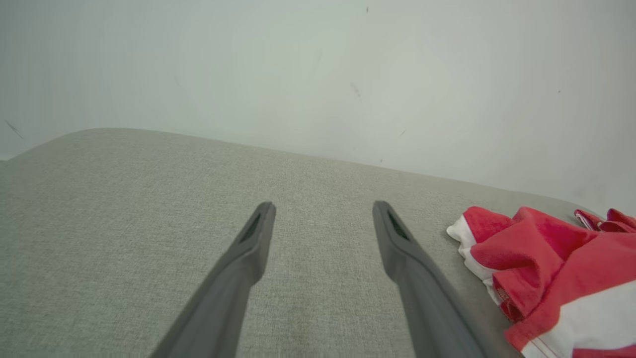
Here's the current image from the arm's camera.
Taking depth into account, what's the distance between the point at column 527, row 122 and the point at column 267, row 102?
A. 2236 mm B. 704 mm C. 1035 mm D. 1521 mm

B.

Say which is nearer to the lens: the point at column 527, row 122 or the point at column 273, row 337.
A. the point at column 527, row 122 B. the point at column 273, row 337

B.

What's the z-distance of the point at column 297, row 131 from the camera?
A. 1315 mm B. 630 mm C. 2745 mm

B.

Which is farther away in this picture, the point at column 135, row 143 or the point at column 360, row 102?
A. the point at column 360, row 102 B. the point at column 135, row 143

A.

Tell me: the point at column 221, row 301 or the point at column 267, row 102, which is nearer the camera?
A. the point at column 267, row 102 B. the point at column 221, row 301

B.

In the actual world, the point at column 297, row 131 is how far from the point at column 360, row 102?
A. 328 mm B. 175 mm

B.

